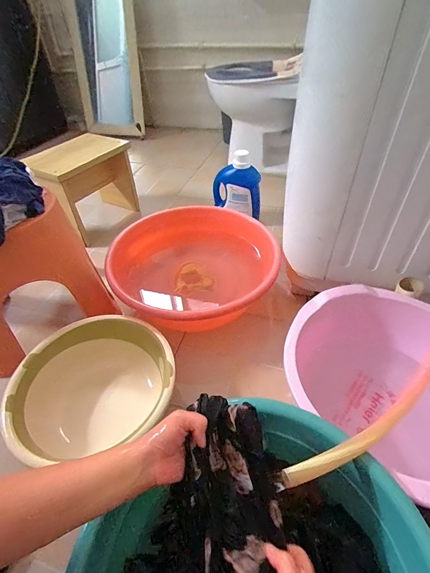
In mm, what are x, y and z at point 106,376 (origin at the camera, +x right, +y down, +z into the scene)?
(-262, 217, 734)

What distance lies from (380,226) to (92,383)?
0.74 metres

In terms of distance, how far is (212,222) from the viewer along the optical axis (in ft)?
3.22

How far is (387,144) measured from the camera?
0.54 m

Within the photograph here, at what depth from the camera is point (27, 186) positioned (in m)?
0.63

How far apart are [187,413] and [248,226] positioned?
67.0 cm

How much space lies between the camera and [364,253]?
2.253 feet

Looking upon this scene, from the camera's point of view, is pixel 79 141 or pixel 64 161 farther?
pixel 79 141

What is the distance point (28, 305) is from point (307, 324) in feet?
2.63

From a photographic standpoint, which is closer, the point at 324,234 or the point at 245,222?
the point at 324,234

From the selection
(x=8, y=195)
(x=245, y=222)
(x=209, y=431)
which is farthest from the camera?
(x=245, y=222)

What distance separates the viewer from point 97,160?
3.306ft

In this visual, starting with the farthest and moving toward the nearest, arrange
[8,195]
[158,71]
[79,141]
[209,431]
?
[158,71], [79,141], [8,195], [209,431]

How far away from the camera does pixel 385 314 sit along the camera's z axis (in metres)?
0.67

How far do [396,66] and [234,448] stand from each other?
0.60 m

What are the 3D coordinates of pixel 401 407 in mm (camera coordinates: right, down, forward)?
(287, 185, 467)

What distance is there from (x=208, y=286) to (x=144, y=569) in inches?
23.49

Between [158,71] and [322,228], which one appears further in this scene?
[158,71]

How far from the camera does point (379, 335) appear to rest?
2.210 feet

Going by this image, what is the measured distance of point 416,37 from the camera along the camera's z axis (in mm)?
433

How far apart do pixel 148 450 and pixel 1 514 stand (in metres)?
0.14

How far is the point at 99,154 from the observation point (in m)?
1.02

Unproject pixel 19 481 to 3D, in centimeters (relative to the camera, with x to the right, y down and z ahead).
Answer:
(-20.1, 20.0, 31.3)
